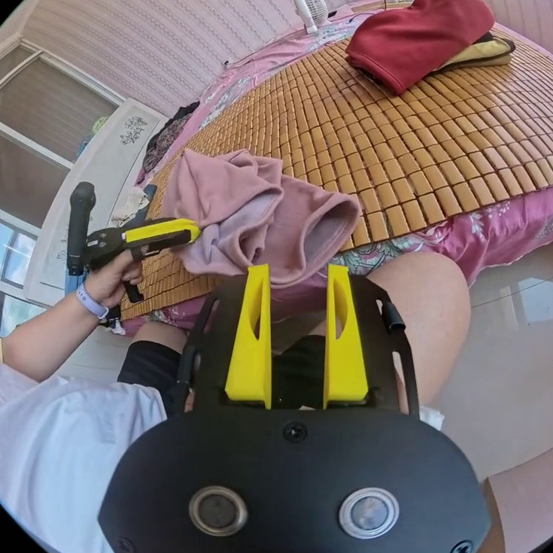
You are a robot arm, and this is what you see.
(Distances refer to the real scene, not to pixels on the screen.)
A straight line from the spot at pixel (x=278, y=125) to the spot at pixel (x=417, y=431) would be 54.4 centimeters long.
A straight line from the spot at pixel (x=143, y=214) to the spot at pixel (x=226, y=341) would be 97.6 centimeters long.
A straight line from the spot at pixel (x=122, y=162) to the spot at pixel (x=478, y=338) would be 219.2 centimeters long.
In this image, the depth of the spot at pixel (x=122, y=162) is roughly 121.5 centimeters.
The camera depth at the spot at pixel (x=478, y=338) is 41.5 centimeters.
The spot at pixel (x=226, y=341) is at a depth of 7.7 centimeters.
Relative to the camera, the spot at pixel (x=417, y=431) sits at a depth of 3.9 centimeters.
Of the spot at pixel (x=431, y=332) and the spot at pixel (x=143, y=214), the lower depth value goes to the spot at pixel (x=431, y=332).
